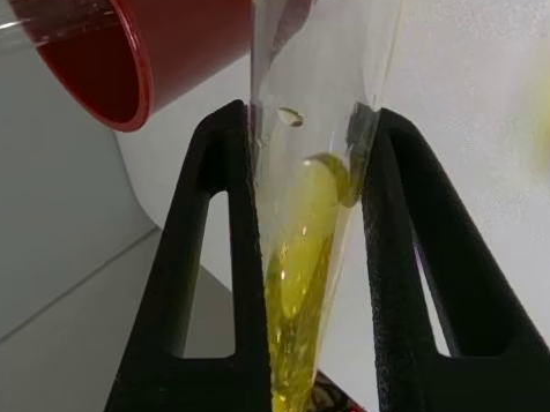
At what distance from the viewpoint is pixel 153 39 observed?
7.48 inches

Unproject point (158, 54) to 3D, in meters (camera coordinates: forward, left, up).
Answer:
(0.194, 0.031, 0.040)

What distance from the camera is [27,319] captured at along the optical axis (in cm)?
56.7

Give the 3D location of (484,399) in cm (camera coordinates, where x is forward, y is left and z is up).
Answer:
(7.9, -2.1, -2.0)

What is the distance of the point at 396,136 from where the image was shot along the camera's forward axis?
0.400 ft

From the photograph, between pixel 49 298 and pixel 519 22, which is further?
pixel 49 298

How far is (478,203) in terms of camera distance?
0.27 meters

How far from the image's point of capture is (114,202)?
0.57 meters

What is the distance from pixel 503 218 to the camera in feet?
0.88

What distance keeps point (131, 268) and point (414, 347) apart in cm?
56.1

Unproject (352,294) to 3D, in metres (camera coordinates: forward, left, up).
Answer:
(0.391, -0.040, -0.045)

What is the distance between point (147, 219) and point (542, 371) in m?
0.55

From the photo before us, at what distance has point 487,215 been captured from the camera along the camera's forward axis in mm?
273

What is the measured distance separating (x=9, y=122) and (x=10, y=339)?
18.8 centimetres

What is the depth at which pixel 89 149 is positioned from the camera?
0.53 metres

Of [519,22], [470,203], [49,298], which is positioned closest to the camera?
[519,22]

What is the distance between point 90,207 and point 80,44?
320 mm

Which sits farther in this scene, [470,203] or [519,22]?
[470,203]

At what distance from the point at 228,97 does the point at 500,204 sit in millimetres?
161

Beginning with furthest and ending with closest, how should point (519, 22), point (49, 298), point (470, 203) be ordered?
1. point (49, 298)
2. point (470, 203)
3. point (519, 22)

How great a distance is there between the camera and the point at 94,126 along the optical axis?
518mm

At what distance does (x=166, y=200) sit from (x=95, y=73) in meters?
0.29
